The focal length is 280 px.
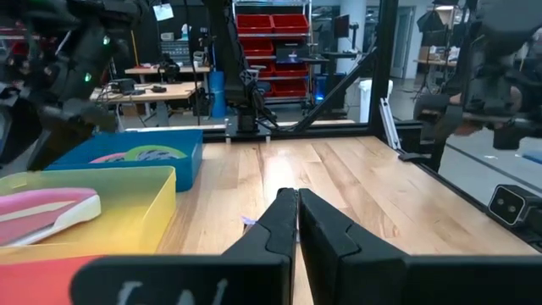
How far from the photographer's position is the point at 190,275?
0.034 metres

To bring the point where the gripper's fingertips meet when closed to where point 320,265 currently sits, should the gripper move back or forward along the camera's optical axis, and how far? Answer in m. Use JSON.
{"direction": "back", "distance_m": 0.038}

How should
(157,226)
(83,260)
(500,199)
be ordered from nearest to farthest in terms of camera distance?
1. (83,260)
2. (157,226)
3. (500,199)

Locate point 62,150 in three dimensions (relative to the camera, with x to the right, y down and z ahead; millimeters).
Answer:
(-269, -6, 346)

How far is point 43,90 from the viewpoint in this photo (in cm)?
32.4

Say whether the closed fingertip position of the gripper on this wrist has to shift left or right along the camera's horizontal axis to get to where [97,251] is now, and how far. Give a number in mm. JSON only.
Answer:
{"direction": "left", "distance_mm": 180}

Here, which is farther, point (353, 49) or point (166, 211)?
point (353, 49)

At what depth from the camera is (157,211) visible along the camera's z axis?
343 mm

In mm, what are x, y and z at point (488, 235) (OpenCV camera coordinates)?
(292, 109, 368)

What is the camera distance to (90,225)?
15.67 inches

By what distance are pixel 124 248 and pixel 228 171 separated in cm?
30.8

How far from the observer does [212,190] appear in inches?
19.63

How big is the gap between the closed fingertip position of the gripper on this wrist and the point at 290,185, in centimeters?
40.1

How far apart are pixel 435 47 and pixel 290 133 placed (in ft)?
15.211

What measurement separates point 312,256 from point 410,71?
5.036 meters

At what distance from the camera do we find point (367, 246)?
62 millimetres

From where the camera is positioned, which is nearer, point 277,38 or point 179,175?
point 179,175

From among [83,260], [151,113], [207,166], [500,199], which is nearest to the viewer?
[83,260]

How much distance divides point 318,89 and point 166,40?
2.131m

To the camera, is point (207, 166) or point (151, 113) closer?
point (207, 166)

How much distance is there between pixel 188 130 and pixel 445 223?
52.2 centimetres

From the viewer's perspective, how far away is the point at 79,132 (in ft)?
1.136

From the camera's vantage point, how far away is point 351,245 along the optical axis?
0.204ft

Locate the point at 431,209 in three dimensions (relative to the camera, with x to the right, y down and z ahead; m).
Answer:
(0.249, 0.086, 0.429)

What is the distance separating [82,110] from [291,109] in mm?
3424

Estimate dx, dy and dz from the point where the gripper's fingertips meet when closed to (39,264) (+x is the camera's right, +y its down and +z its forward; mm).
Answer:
(-218, 78, 132)

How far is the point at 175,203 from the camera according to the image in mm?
437
